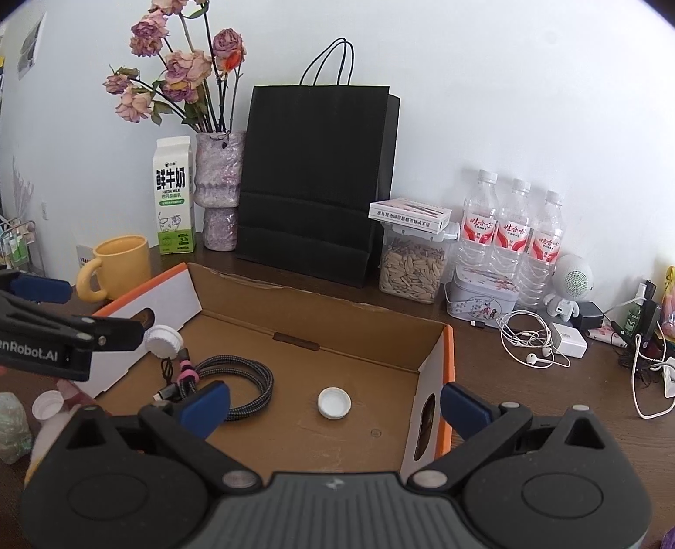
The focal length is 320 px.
Operator: I want to know how far the small cap at (334, 402) is from the camera. Round it. Reply in plain English.
Robot: Around 28 centimetres.
Operator: I want to know how far the spot at pixel (592, 398) is from the camera. Round it. Reply in plain English.
Robot: Around 31 centimetres.
Operator: I want to know how far the spot at pixel (60, 341) is from the camera. Round it. Reply in plain English.
Robot: Around 11 centimetres.
Operator: I want to know how far the spot at pixel (505, 258) is from the camera. Round it. Reply in plain English.
Robot: Around 50 centimetres.
Operator: I want to know how far the spot at pixel (311, 76) is from the camera. Round it. Reply in plain English.
Robot: Around 54 centimetres.
Operator: I want to know how far the spot at pixel (492, 426) is from the camera. Round it. Reply in plain English.
Robot: Around 7 centimetres.
Operator: How far would I have to move to get from the small cap at (334, 402) to the spot at pixel (492, 426) in a straight line? Round it. Reply in plain English.
Robot: Somewhere around 23 centimetres.
